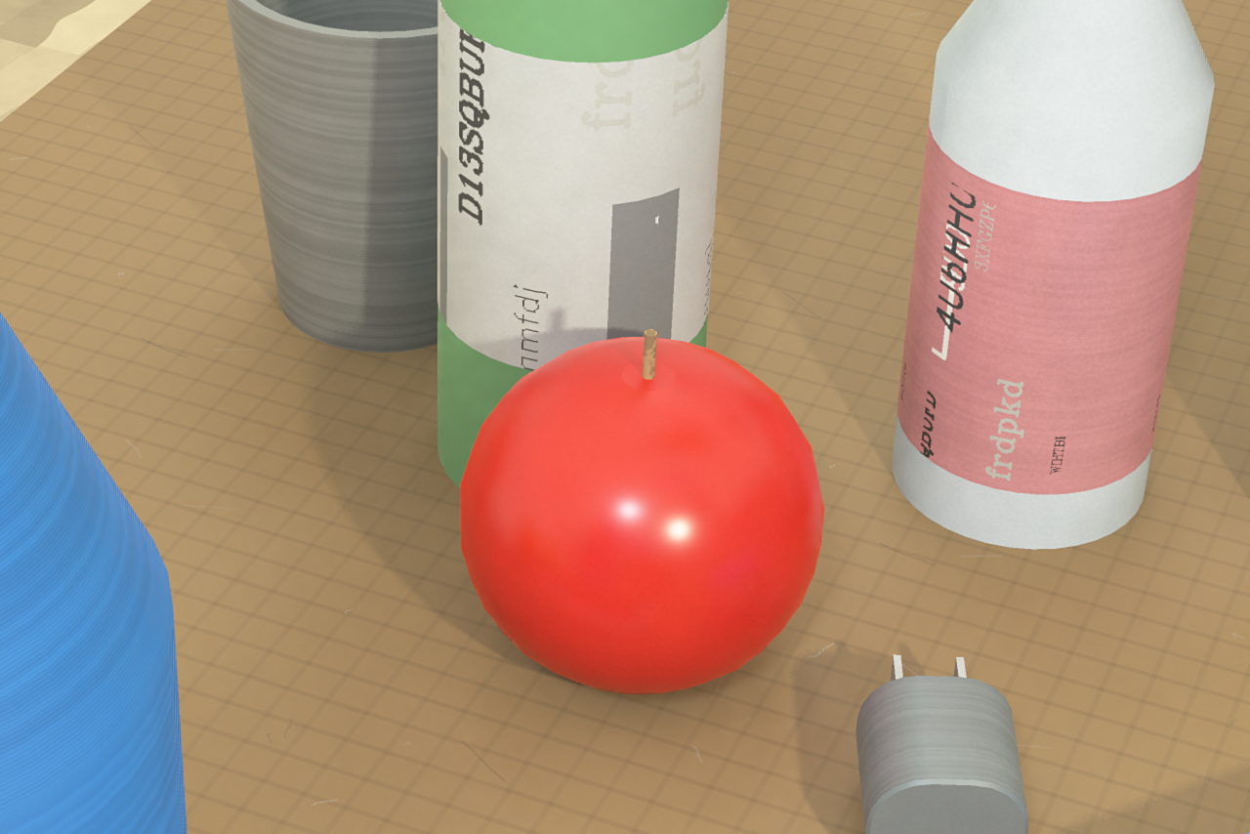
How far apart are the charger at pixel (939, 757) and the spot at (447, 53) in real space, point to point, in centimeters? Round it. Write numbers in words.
eighteen centimetres

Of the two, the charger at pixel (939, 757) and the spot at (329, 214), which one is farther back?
the spot at (329, 214)

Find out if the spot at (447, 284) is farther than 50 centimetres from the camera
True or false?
true

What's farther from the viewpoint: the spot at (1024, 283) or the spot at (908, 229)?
the spot at (908, 229)

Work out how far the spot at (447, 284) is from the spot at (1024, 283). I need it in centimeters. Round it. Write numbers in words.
twelve centimetres

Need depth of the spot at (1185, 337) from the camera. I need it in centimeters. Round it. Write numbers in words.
seventy-three centimetres

